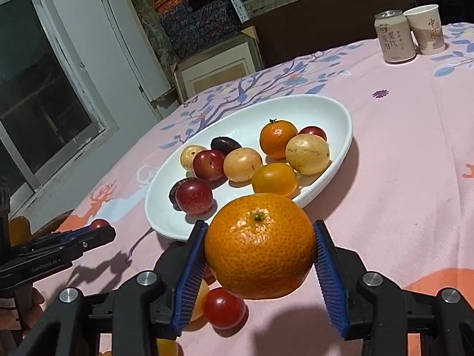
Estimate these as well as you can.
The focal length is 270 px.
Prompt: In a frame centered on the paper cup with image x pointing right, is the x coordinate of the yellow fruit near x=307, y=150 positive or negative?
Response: negative

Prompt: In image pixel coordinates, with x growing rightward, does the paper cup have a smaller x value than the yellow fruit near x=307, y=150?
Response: no

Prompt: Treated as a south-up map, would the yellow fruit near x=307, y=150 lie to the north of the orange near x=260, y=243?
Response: no

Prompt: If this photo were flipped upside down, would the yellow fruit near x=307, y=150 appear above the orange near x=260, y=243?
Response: no

